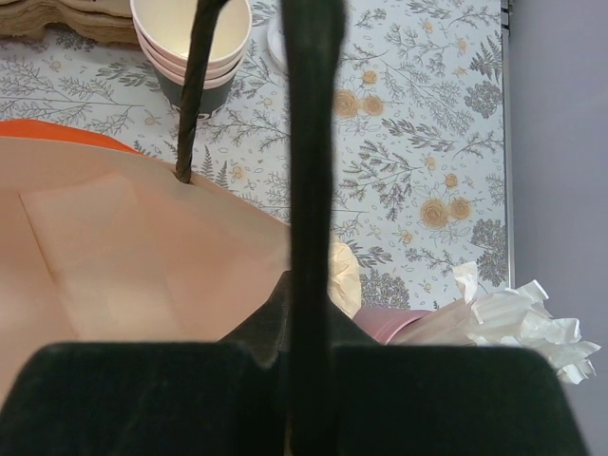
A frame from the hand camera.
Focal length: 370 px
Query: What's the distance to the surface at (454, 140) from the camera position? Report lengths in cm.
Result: 50.6 cm
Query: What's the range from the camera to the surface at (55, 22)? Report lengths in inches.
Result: 13.9 in
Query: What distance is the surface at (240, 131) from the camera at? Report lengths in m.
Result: 0.427 m
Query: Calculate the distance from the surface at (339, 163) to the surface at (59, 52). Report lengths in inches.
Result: 12.8 in
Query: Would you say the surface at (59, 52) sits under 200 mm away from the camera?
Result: no
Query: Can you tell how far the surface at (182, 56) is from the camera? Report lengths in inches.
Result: 11.1 in
